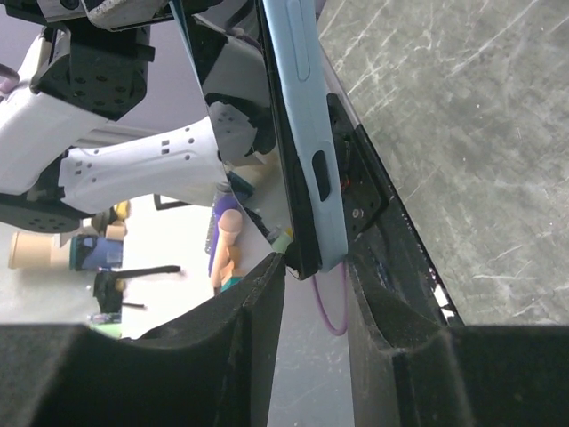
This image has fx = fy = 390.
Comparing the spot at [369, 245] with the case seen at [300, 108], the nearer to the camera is the case seen at [300, 108].
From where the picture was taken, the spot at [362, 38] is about 0.467 metres away.
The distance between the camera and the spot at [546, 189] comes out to 0.243 metres.
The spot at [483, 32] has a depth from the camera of 0.300 metres.
